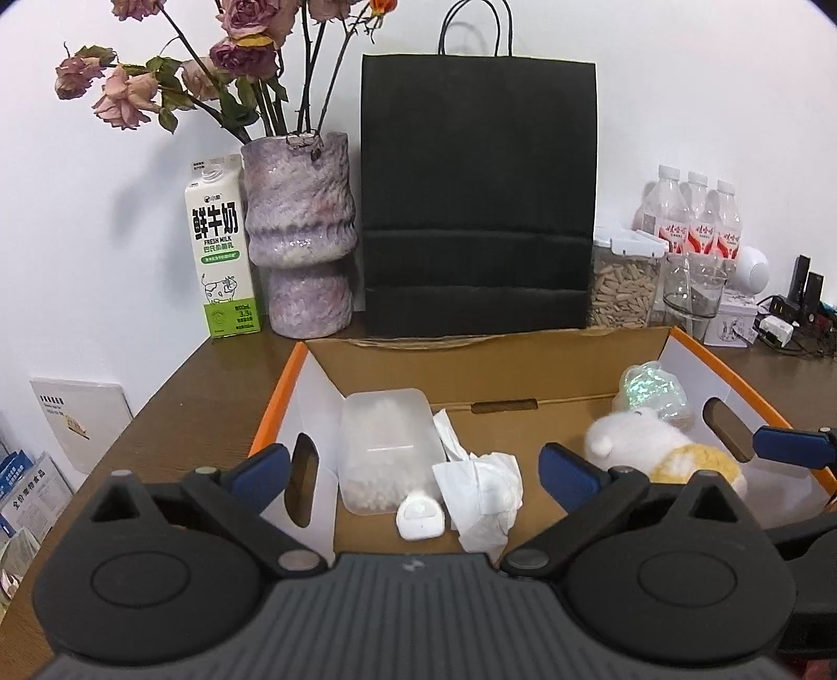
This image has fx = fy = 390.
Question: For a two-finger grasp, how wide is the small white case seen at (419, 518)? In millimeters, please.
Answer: 27 mm

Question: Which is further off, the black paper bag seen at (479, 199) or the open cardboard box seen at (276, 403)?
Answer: the black paper bag

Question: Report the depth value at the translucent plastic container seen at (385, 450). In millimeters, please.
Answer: 227 mm

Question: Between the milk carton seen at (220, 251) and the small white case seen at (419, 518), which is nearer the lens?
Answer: the small white case

